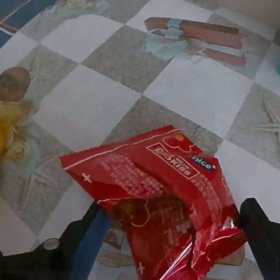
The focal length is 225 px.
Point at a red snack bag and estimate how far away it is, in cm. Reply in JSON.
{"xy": [169, 196], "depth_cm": 9.3}
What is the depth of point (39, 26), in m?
0.192
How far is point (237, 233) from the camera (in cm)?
10.3
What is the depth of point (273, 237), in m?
0.077
